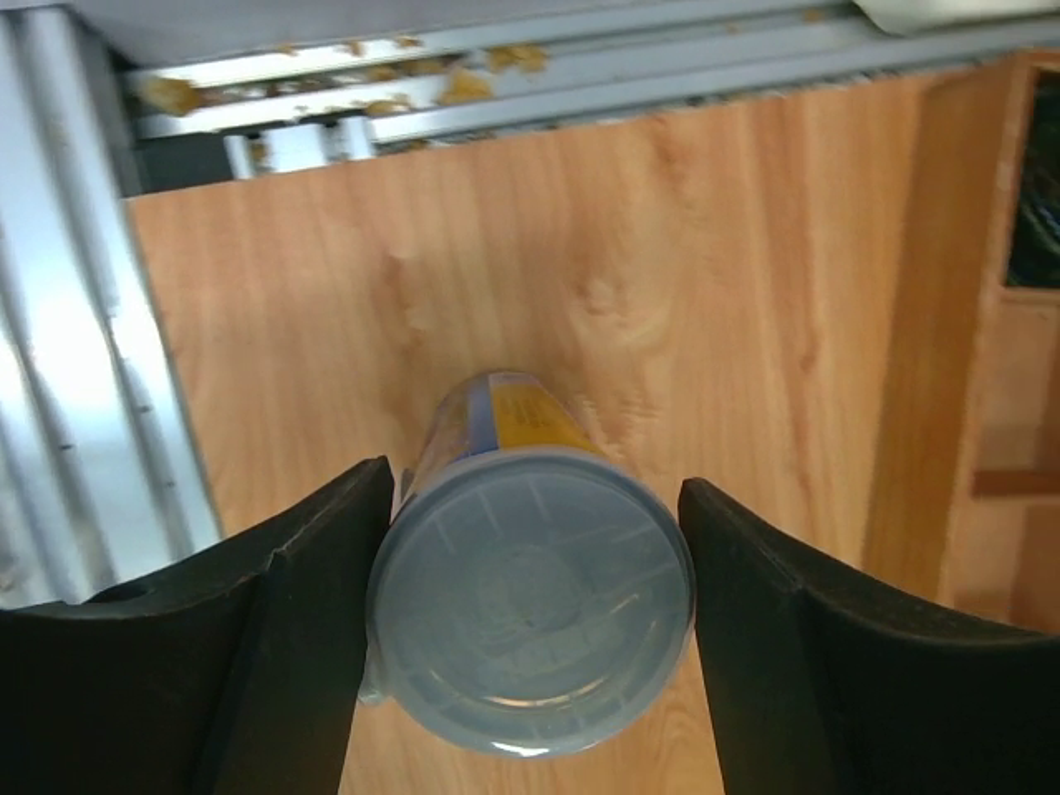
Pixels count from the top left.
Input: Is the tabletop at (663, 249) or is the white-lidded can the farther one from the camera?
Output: the tabletop
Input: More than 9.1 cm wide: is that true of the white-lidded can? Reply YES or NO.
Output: NO
